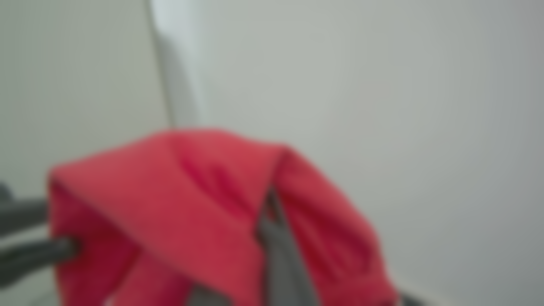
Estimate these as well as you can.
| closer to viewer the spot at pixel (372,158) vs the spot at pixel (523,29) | the spot at pixel (523,29) |
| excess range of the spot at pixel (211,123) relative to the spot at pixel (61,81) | 0.52 m |
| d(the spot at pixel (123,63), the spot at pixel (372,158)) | 0.62 m |
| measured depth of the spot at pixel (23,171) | 0.44 m |
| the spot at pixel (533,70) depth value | 0.39 m |
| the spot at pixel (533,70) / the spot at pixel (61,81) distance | 0.84 m |
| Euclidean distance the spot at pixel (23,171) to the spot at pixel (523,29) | 0.87 m |
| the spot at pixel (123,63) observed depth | 0.58 m |
